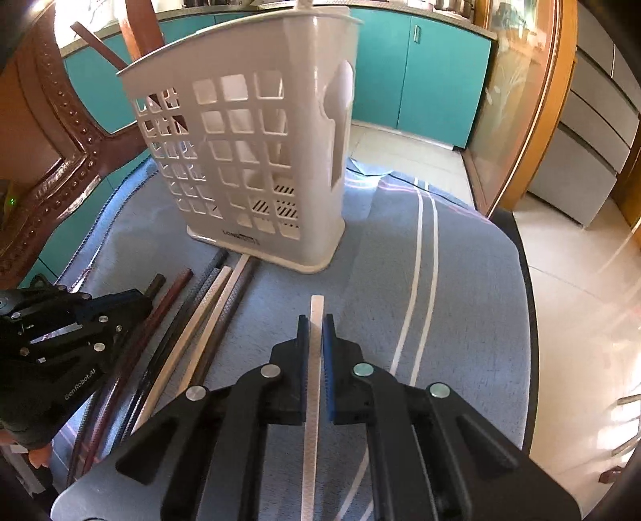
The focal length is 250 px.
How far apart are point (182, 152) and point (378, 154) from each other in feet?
3.662

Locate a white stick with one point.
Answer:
(315, 309)

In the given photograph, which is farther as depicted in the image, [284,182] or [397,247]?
[397,247]

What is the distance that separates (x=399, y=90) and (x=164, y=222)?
129.7 centimetres

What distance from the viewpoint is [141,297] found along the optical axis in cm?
14.7

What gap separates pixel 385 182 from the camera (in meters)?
0.246

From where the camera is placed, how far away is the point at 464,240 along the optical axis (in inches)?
7.69

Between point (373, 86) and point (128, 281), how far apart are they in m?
1.354

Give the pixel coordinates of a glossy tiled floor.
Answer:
[581, 289]

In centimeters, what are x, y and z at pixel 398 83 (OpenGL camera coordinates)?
(41.6, 90.9, -97.4)

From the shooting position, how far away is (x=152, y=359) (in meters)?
0.134

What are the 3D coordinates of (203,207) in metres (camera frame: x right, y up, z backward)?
(-0.084, 0.040, -0.167)

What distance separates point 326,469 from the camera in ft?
0.324

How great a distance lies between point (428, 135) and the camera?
1.155 meters

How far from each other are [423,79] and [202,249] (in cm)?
131.0

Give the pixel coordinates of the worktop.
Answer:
[527,321]

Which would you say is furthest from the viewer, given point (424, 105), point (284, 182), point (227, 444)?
point (424, 105)

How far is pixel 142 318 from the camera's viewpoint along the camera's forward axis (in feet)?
0.473

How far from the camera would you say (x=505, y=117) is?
0.621 m

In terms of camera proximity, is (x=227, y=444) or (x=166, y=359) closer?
(x=227, y=444)
